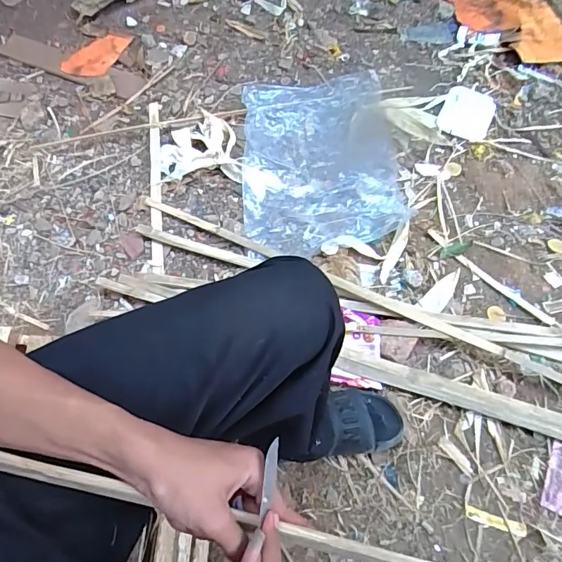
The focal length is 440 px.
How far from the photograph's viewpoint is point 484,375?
825 mm

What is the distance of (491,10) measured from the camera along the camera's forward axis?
124.8cm

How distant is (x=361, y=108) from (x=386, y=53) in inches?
9.34

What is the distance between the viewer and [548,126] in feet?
3.602

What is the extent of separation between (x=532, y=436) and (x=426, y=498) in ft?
0.719

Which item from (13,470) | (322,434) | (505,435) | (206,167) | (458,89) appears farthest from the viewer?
(458,89)

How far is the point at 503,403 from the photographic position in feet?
2.597

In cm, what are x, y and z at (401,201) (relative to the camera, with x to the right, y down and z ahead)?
(26.9, -17.8, 98.9)

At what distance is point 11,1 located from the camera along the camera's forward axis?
1.367 metres

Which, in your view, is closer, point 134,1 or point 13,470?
point 13,470

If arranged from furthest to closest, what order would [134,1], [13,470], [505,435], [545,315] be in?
[134,1], [545,315], [505,435], [13,470]

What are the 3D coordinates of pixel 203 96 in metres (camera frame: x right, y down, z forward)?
(-0.210, -0.498, 1.184)

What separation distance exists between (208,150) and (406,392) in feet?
2.286

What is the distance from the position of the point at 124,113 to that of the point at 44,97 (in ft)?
0.783

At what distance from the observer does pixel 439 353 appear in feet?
2.809

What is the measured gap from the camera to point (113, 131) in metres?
1.114

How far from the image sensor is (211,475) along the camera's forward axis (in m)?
0.327

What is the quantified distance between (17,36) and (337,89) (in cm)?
96.3

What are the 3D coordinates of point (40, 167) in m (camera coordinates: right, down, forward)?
(-0.602, -0.283, 1.098)

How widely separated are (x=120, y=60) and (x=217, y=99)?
1.065ft

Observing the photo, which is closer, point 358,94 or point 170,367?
point 170,367

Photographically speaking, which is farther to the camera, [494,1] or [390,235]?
[494,1]

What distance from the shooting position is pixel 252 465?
34.8cm
